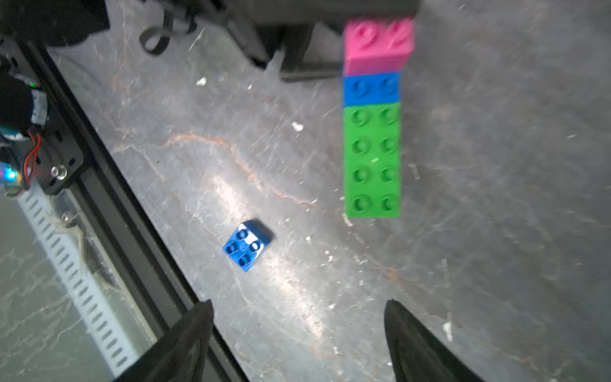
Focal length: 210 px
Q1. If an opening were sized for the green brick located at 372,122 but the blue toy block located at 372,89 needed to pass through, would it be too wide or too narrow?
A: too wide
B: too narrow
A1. A

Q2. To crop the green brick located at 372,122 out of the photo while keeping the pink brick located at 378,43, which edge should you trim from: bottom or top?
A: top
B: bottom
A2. B

